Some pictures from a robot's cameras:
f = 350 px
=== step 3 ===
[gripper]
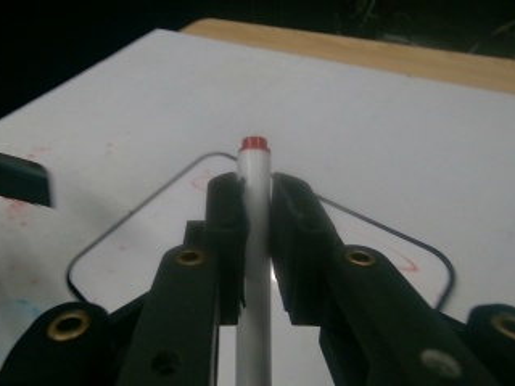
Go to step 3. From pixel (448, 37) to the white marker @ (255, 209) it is 183.1cm.
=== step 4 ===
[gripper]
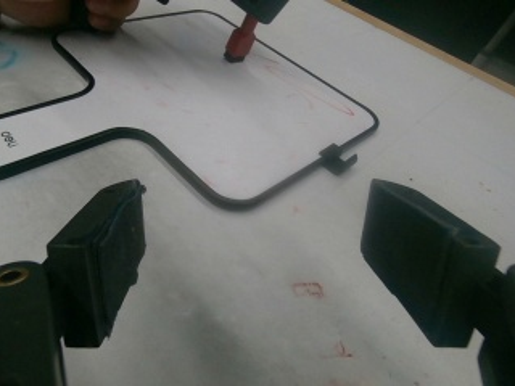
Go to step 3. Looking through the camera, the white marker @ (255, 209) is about 9.8cm away.
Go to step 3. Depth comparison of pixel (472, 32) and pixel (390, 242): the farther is pixel (472, 32).
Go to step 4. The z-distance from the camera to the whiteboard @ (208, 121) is 21.5cm.
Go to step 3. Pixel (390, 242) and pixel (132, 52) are 45.5cm apart.
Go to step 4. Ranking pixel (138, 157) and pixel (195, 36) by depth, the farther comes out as pixel (195, 36).
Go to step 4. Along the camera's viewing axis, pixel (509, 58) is 141.6cm out.
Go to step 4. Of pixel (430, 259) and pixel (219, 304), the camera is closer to pixel (430, 259).
